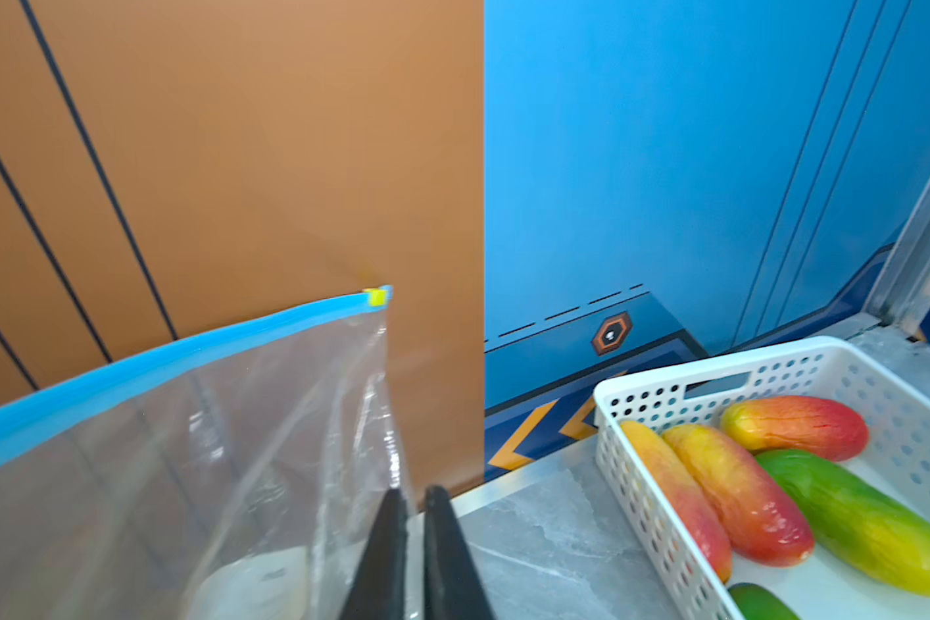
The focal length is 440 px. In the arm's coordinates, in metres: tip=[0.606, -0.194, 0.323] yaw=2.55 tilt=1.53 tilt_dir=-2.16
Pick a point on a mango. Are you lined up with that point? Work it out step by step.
Mango: at (761, 518)
Going straight down, the gripper lands at: (418, 510)
Gap right in the picture: about 0.247 m
Gap up in the picture: about 0.144 m
Picture right, in the arm's axes = (cos(yaw), sin(yaw)) = (cos(2.55), sin(2.55)) = (-0.830, 0.558)
Picture up, in the arm's axes = (-sin(yaw), cos(yaw)) = (-0.558, -0.830)
Move = gap right * picture right + gap up * picture up = 0.247 * (-0.830, 0.558) + 0.144 * (-0.558, -0.830) = (-0.285, 0.018) m
Goal = tip + move = (0.606, -0.194) + (-0.285, 0.018) = (0.321, -0.176) m
Distance to move = sqrt((-0.285)^2 + 0.018^2) = 0.286 m
Lined up (within 0.02 m)? 0.286 >= 0.02, so no
